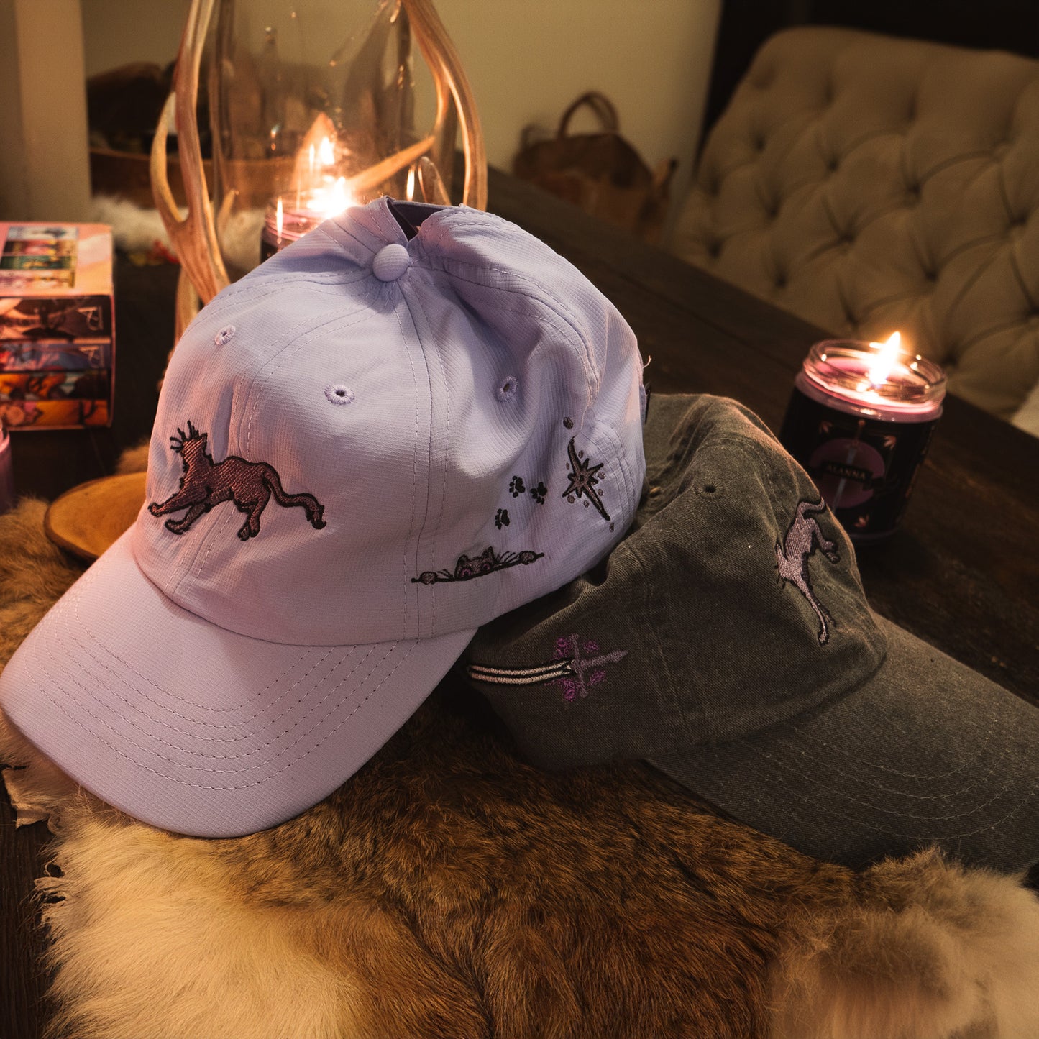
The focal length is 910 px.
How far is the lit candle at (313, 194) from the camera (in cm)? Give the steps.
Endpoints: (331, 136), (262, 261)
Physical size ≈ 10.2 cm
Size in pixels = √((331 - 262)² + (261 - 136)²) = 143 px
Depth = focal length · physical size / size in pixels = 910 · 10.2 / 143 = 64.9 cm
